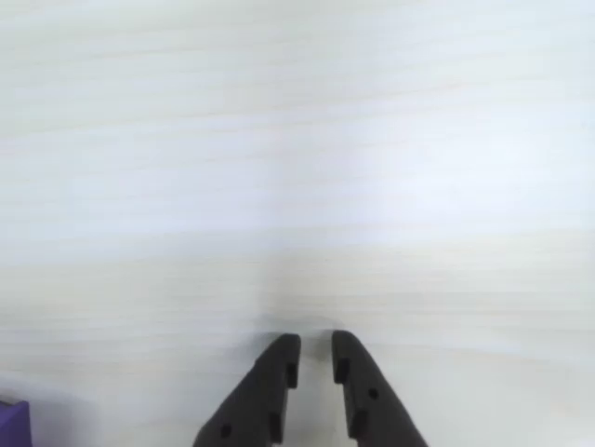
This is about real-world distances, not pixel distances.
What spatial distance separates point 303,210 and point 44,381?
0.131 meters

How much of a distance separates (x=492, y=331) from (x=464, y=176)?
57 mm

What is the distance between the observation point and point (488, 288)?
0.382 feet

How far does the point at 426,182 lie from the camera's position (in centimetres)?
11.7

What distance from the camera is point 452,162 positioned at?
11.6 centimetres

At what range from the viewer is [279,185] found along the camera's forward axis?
4.83 inches

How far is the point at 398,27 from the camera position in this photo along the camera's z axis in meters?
0.121

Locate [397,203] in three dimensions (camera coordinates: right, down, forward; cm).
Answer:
(4.6, -1.5, 11.8)

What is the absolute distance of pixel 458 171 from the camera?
0.380 feet

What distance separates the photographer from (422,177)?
117 mm

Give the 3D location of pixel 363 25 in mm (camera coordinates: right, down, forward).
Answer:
(35, -83, 122)

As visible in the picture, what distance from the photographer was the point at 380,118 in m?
0.119

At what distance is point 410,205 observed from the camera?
118 millimetres

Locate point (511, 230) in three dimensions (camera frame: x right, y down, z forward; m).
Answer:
(0.085, -0.005, 0.114)
